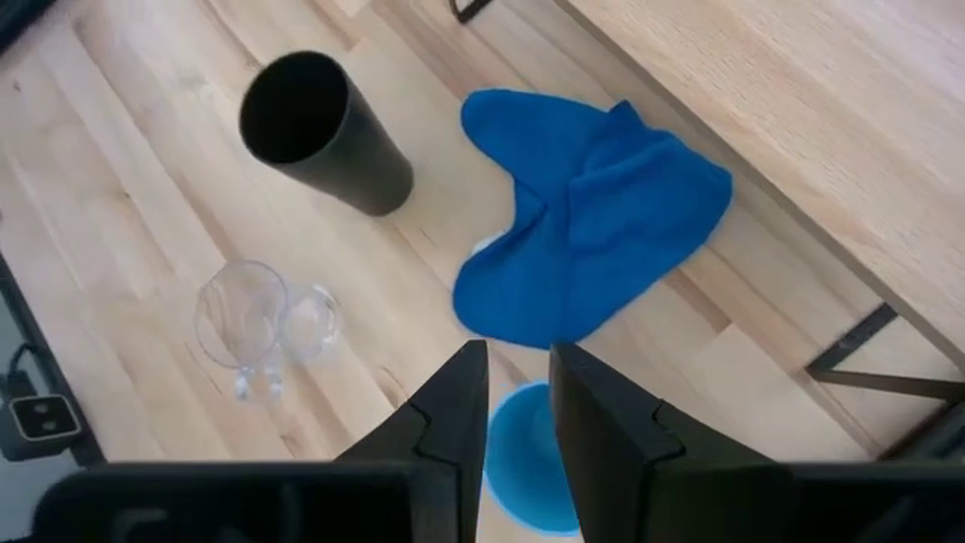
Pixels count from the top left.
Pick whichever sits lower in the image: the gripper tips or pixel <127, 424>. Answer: pixel <127, 424>
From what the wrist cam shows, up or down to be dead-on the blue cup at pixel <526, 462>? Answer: down
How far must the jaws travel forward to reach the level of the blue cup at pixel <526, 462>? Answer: 176 mm
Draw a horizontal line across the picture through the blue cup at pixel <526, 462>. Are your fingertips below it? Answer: no
